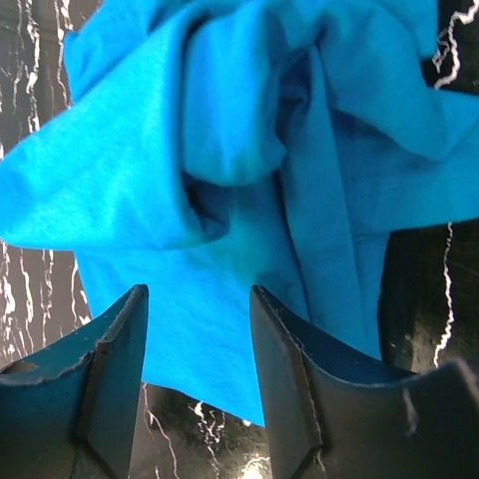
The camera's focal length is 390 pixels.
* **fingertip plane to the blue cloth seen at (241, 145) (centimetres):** 0.7
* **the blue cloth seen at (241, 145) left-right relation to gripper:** right
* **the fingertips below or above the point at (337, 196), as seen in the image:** below
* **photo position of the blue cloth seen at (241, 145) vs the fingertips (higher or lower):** higher
